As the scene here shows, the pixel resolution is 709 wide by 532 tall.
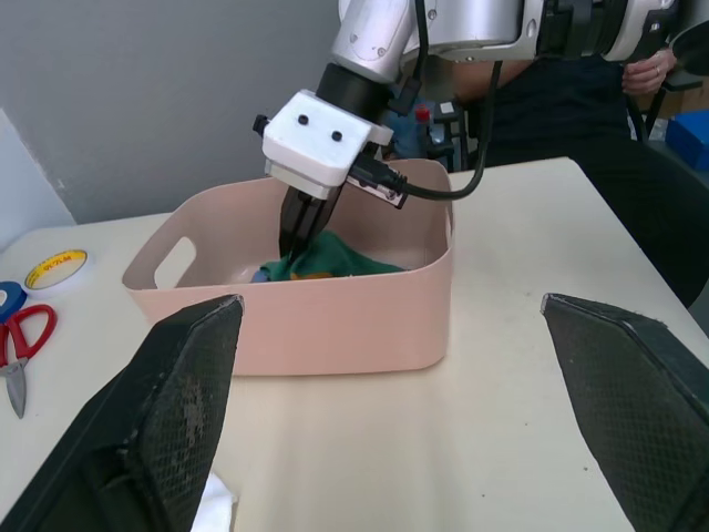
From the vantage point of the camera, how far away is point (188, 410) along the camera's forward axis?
0.069 m

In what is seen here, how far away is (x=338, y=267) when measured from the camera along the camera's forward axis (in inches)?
14.89

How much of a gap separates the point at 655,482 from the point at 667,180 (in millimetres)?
1043

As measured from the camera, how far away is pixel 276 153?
22.9cm

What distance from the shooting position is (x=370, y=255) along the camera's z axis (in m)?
0.439

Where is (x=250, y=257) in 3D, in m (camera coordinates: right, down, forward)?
(-0.105, -0.006, 0.435)

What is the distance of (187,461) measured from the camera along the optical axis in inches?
2.67

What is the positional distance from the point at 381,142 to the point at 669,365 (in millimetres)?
244

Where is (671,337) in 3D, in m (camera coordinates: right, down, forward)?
(0.051, 0.012, 0.070)

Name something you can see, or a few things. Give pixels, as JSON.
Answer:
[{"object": "person", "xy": [619, 100]}]

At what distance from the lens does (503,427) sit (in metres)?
0.295

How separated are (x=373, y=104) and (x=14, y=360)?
0.451 meters

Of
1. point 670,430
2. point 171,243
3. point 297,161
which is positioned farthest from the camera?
point 171,243

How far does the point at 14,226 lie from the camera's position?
2.307 feet

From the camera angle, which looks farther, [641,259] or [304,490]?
[641,259]

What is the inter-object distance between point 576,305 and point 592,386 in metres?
0.016

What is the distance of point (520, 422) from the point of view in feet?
0.965

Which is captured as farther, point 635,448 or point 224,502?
point 224,502
